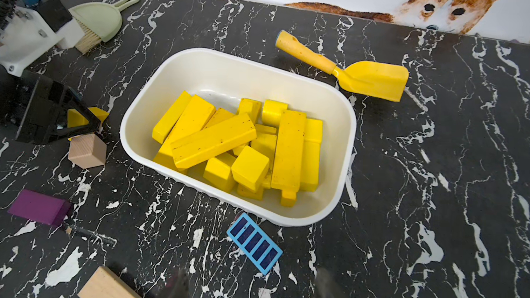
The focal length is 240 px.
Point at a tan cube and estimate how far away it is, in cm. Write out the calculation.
Pixel: (88, 147)
Opposite edges: (84, 135), (90, 167)
Span in the image = sqrt((90 - 84)**2 + (167 - 135)**2) = 33 px
True span ~ 3.9 cm
Distance = focal length * true span / span in the image = 240 * 3.9 / 33 = 28.4 cm
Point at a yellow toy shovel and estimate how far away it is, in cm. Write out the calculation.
Pixel: (370, 78)
Opposite edges: (283, 51), (404, 87)
Span in the image = sqrt((404 - 283)**2 + (87 - 51)**2) = 126 px
True span ~ 18.1 cm
Distance = focal length * true span / span in the image = 240 * 18.1 / 126 = 34.5 cm
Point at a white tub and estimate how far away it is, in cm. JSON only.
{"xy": [223, 78], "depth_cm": 33.1}
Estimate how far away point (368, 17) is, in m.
0.457
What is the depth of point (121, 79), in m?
0.377
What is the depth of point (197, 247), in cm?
26.3
